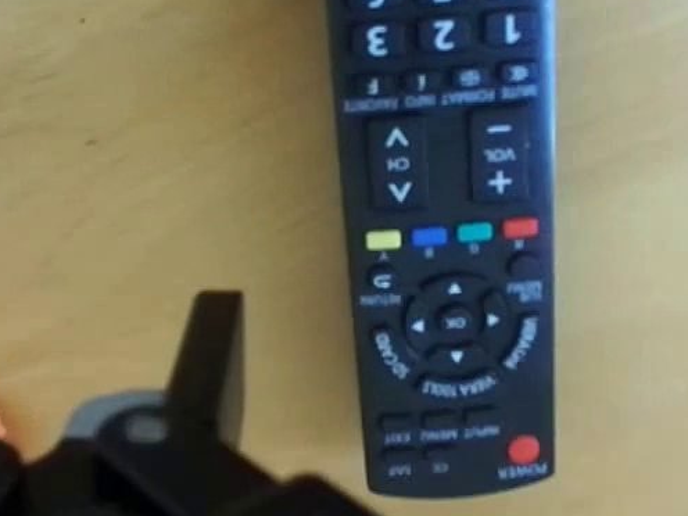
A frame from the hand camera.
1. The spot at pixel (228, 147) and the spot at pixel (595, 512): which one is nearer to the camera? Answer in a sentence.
Comparing the spot at pixel (228, 147) with the spot at pixel (595, 512), the nearer to the camera is the spot at pixel (228, 147).
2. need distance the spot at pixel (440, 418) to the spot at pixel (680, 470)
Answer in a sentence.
The real-world distance between the spot at pixel (440, 418) and the spot at pixel (680, 470) is approximately 3.6 in.
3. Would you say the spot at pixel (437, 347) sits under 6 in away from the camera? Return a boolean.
false
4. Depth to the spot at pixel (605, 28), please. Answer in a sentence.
The spot at pixel (605, 28) lies at roughly 9.7 in from the camera.
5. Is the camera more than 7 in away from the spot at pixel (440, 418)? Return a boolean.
true
